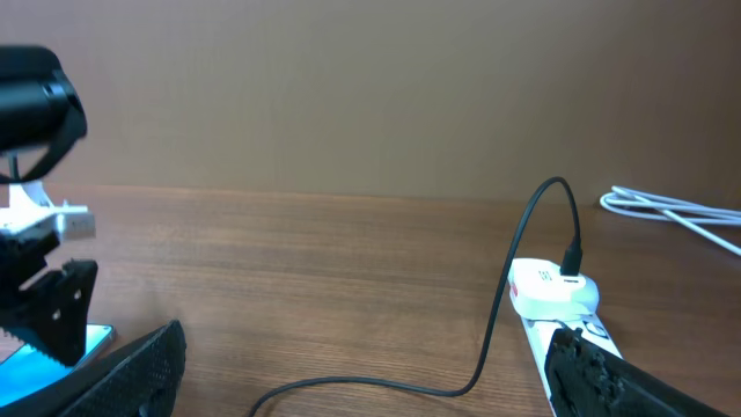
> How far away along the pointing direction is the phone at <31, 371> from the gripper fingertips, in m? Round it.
Only counting the approach direction, the phone at <31, 371> is forward of the fingertip plane by 0.15 m.
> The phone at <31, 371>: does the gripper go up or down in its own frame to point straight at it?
To aim directly at the phone at <31, 371>, the end effector must shift, in its own frame, down.
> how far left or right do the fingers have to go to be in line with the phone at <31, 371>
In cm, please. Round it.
Measured sideways from the fingers, the position of the phone at <31, 371> is 28 cm to the left.
